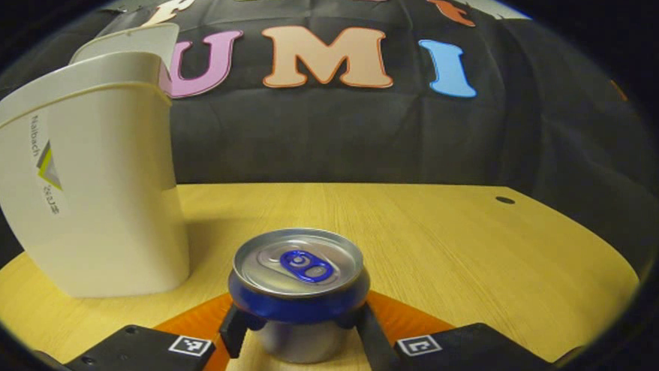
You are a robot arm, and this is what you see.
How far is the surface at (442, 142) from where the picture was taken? 622 mm.
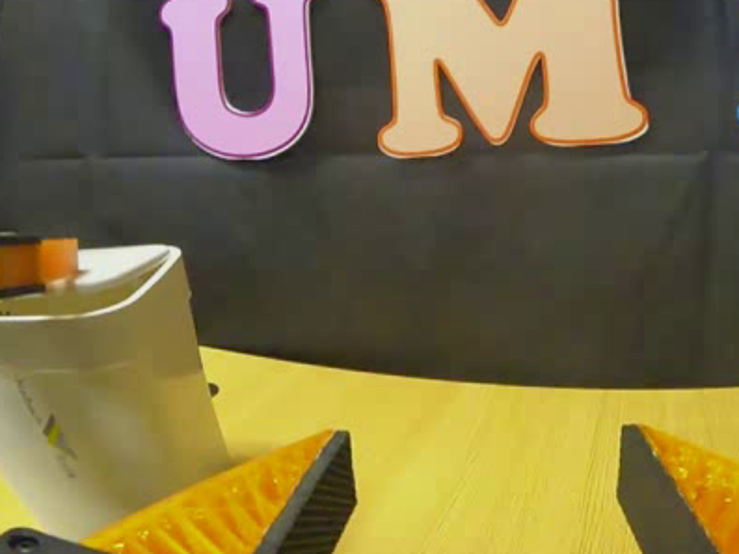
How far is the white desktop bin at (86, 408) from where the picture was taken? 369 mm.
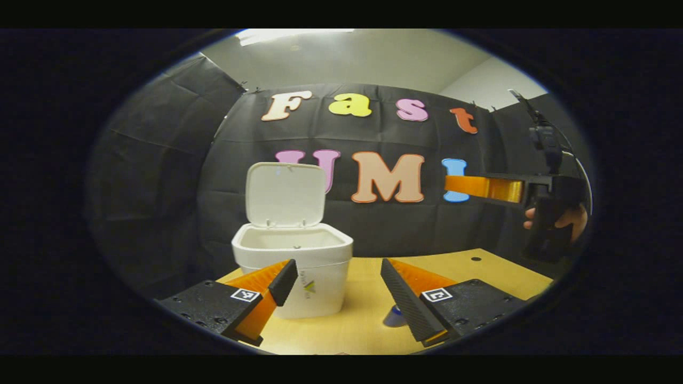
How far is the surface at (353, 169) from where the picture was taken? 750 mm.
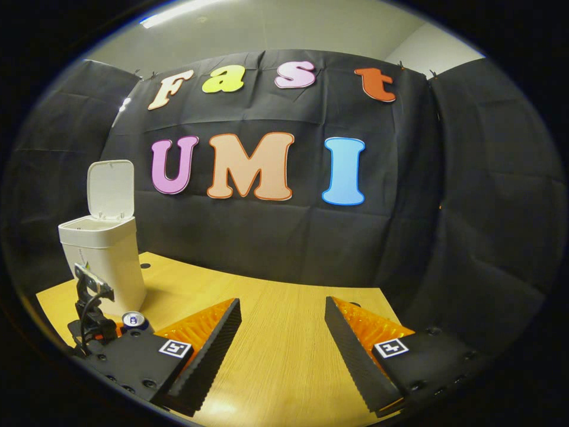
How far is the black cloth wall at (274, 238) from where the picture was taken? 731 mm.
